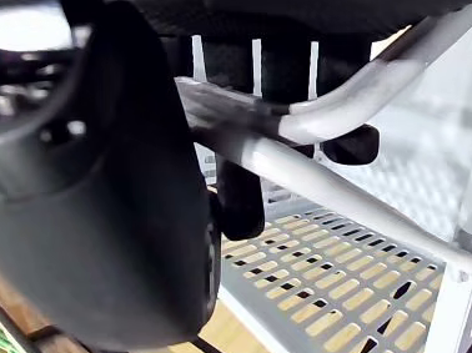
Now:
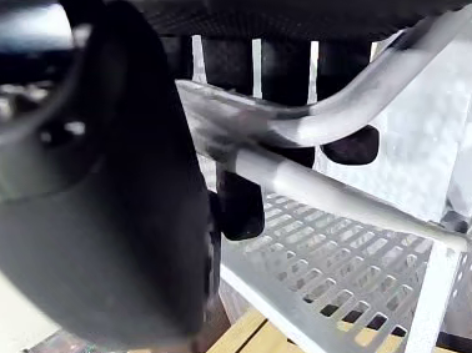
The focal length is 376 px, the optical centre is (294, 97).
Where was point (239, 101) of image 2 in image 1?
moved
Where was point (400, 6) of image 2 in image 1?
on the gripper
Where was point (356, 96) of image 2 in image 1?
moved
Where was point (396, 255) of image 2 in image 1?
out of view
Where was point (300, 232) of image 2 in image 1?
out of view
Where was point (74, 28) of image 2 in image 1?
on the gripper
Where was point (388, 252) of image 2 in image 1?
out of view
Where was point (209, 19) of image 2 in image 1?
on the gripper
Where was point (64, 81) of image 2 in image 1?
on the gripper
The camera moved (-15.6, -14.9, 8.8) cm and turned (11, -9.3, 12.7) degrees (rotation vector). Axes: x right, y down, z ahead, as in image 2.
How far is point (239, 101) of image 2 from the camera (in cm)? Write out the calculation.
In image 1: it moved, so can't triangulate
Depth by eye ≈ 10.2 cm
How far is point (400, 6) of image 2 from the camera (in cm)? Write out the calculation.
In image 1: it moves with the camera, so can't triangulate
Depth by eye ≈ 6.6 cm
